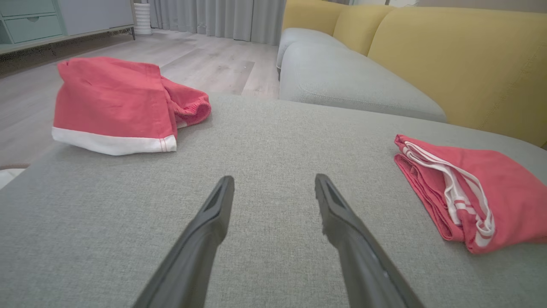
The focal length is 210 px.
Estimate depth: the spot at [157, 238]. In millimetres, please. about 185 millimetres
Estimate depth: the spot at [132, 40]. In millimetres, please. about 2471 millimetres
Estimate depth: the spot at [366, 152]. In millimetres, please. about 315 millimetres
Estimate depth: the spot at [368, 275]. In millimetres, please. about 61 millimetres
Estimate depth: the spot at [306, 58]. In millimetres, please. about 999 millimetres
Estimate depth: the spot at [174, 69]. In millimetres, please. about 1776 millimetres
